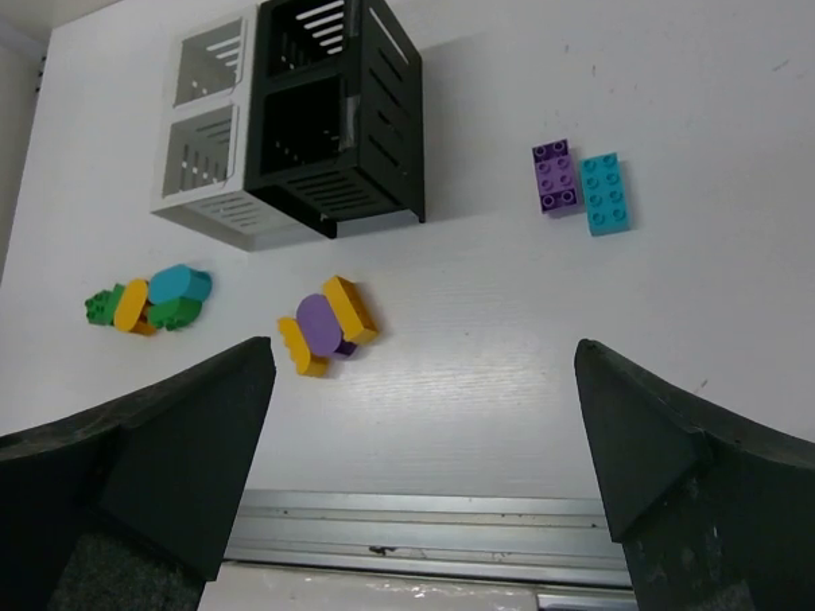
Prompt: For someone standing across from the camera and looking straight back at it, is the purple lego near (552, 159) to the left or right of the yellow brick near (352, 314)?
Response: left

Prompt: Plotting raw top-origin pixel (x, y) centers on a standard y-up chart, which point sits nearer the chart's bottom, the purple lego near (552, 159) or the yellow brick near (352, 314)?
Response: the purple lego

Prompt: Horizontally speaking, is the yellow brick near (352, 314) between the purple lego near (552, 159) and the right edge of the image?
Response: no

